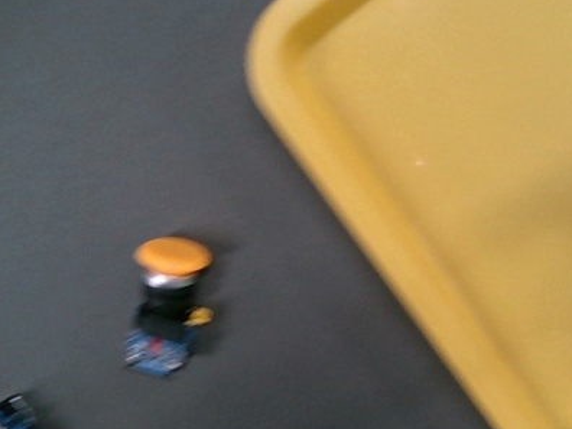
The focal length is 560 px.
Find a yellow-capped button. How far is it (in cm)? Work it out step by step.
Location: (175, 257)
Opposite edges: (135, 257), (211, 257)
Span in the image = 211 − 135 = 76 px
Real span ≈ 4.3 cm
Depth = focal length × real span / span in the image = 560 × 4.3 / 76 = 31.7 cm
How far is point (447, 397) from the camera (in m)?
0.358
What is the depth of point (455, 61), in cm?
29.5
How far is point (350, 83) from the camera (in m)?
0.301
